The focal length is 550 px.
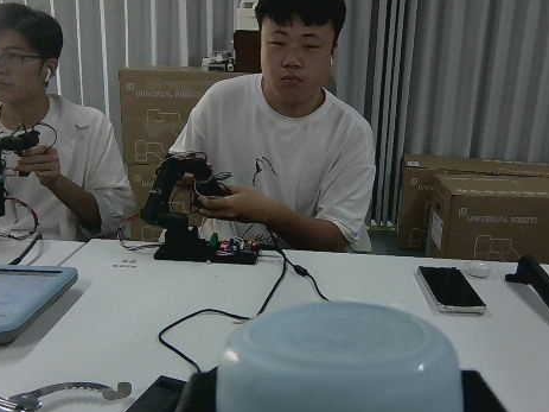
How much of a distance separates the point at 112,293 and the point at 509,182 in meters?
2.328

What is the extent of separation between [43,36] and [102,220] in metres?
0.482

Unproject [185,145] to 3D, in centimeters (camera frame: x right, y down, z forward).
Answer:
(-23.5, -16.1, 147.0)

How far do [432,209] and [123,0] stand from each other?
6.739ft

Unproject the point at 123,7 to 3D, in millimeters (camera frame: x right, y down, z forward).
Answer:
(-846, -1115, 3121)

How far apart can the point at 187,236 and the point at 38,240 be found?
0.318m

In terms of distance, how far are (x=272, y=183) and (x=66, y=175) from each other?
20.90 inches

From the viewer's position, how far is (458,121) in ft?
10.549

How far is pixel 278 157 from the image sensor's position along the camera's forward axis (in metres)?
1.393

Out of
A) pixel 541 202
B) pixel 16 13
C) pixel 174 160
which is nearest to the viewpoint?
pixel 174 160

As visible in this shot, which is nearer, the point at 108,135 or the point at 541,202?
the point at 108,135

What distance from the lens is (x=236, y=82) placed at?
143.6 centimetres

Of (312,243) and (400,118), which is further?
(400,118)

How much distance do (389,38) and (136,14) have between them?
56.23 inches

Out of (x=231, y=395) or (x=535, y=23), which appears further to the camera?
(x=535, y=23)

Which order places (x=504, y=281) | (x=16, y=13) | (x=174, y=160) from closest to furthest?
(x=504, y=281)
(x=174, y=160)
(x=16, y=13)

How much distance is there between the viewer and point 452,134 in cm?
324.0

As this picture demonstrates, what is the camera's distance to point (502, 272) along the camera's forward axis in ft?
3.446

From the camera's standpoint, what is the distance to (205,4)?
306.5cm

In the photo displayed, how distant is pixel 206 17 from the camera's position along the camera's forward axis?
3.084m

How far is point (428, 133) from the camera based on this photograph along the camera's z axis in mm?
3233

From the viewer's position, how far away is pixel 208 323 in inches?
33.58

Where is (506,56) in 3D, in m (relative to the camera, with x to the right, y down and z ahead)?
(1.317, -0.847, 3.073)
